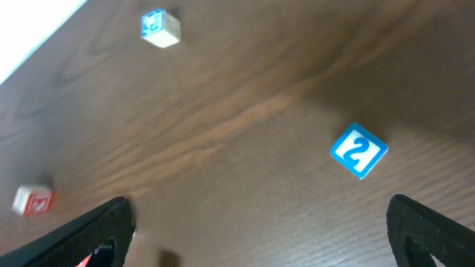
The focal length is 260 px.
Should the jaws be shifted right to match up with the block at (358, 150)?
yes
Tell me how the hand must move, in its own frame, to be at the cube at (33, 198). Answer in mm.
Go 304 millimetres to the left, 172 millimetres down and 202 millimetres forward.
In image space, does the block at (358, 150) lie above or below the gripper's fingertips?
In the shot, the block at (358, 150) is above the gripper's fingertips.
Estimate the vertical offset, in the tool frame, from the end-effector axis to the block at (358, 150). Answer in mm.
Move the gripper 24 millimetres down.
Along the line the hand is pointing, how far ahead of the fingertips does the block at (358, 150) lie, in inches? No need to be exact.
Still 3 inches.
